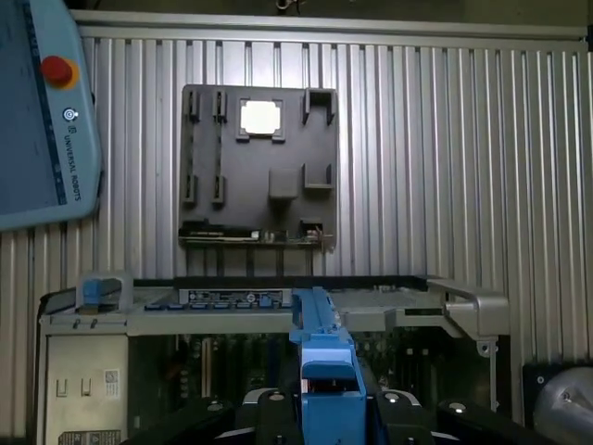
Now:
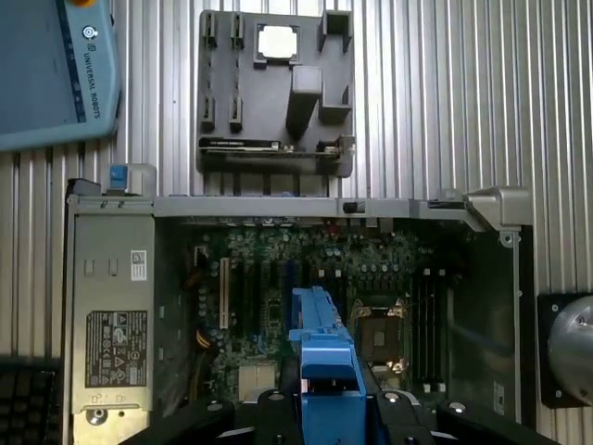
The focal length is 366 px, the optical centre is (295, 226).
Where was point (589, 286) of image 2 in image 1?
[575, 356]
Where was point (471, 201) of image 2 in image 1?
[448, 310]
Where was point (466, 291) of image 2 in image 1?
[448, 374]
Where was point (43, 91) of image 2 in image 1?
[23, 173]
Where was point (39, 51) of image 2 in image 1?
[19, 133]
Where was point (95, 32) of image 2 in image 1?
[76, 114]
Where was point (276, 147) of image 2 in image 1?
[256, 237]
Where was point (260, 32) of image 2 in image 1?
[243, 108]
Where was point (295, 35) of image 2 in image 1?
[278, 110]
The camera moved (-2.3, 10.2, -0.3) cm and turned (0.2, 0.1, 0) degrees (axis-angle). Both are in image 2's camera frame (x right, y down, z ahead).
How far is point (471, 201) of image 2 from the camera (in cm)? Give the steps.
Match in image 1: (448, 310)
Lens distortion: small
Corrected for the turn = (448, 310) rotated by (-0.2, -0.1, 0) degrees = (447, 311)
Parallax in y = 311 - 201 = 110 px
Pixels from centre = 311 - 226 = 85 px
Depth = (focal length * move down - pixels from centre * move ahead) / parallax = (366 * 10.2 - 85 * (-0.3)) / 110 = (3733.2 - (-25.5)) / 110 = 3758.7 / 110 = 34.2 cm
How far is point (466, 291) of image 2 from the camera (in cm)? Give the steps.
Match in image 1: (448, 374)
Lens distortion: small
Corrected for the turn = (448, 374) rotated by (-0.2, -0.1, 0) degrees = (447, 375)
Parallax in y = 375 - 291 = 84 px
Pixels from centre = 375 - 226 = 149 px
Depth = (focal length * move down - pixels from centre * move ahead) / parallax = (366 * 10.2 - 149 * (-0.3)) / 84 = (3733.2 - (-44.7)) / 84 = 3777.9 / 84 = 45.0 cm
